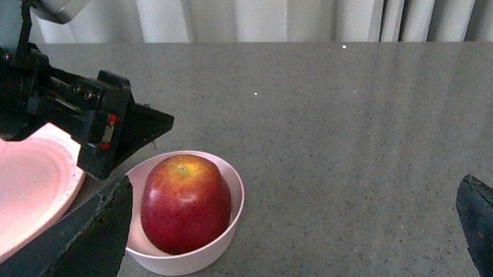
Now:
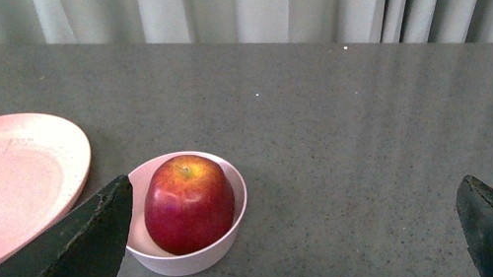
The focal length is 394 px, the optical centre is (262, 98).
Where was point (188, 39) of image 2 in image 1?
[187, 39]
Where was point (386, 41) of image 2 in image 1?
[384, 40]
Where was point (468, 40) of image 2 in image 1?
[467, 39]
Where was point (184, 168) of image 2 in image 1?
[180, 167]
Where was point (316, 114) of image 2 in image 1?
[314, 113]
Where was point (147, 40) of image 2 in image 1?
[146, 40]
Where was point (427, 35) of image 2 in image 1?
[426, 34]
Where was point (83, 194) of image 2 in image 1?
[81, 193]
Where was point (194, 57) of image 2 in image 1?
[193, 57]
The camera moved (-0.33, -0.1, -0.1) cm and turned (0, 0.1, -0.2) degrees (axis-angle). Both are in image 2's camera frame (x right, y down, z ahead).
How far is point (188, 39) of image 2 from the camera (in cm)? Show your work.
Match in image 1: (187, 39)
Lens distortion: small
With the camera's turn undone = (187, 39) rotated by (0, -0.1, 0.2) degrees = (186, 39)
Parallax in x = 186 - 188 = -2 px, too small to triangulate
Estimated depth ≈ 72.9 cm
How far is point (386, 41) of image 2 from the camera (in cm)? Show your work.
Match in image 1: (384, 40)
Lens distortion: small
With the camera's turn undone = (384, 40) rotated by (0, -0.1, 0.2) degrees = (383, 40)
Parallax in x = 383 - 386 = -3 px, too small to triangulate
Estimated depth ≈ 71.4 cm
